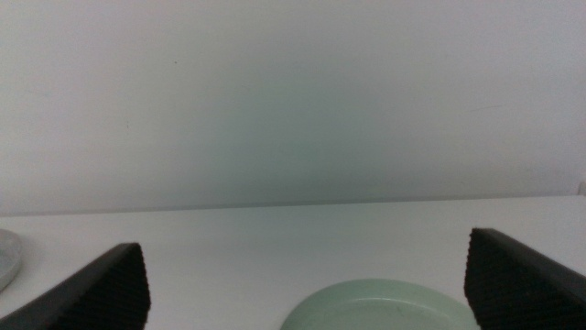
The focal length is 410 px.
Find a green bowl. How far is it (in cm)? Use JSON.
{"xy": [361, 303], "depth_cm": 41.7}
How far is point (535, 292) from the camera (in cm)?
8.8
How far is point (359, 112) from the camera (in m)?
0.636
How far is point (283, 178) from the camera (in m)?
0.676
